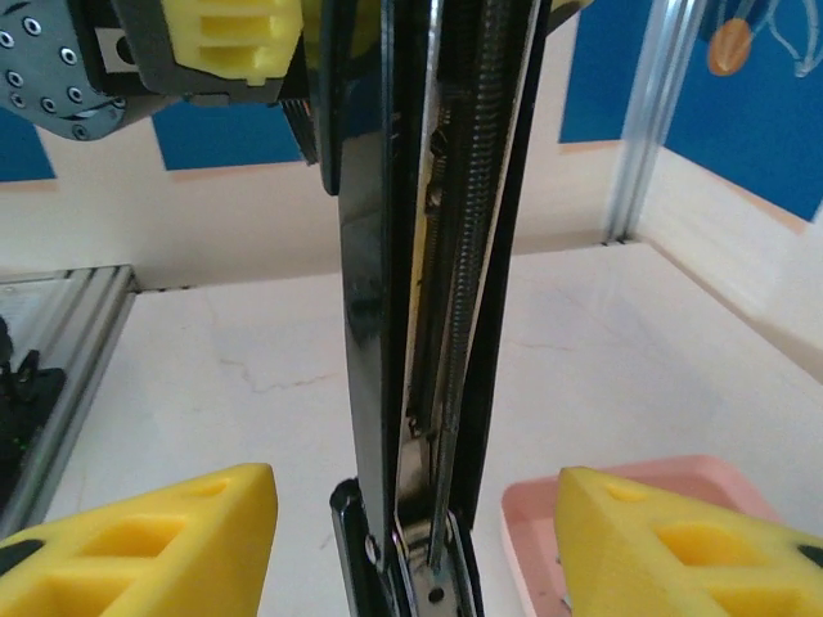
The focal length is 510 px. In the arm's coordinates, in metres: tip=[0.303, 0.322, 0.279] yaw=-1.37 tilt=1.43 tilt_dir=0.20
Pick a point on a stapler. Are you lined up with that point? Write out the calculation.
Stapler: pixel (385, 256)
Spot straight below the gripper: (413, 557)
Error right in the picture ≈ -0.005 m
Error up in the picture ≈ 0.005 m
Picture right, in the arm's axes = (cos(yaw), sin(yaw)) = (cos(-1.37), sin(-1.37)) = (0.199, -0.980)
Picture up, in the arm's axes = (-sin(yaw), cos(yaw)) = (0.980, 0.199)
Move = error right * picture right + error up * picture up = -0.005 * (0.199, -0.980) + 0.005 * (0.980, 0.199) = (0.004, 0.006) m
New position = tip + move = (0.303, 0.322) + (0.004, 0.006) = (0.307, 0.328) m
Distance to move = sqrt(0.004^2 + 0.006^2) = 0.007 m
Lined up (within 0.02 m)? 0.007 < 0.02, so yes
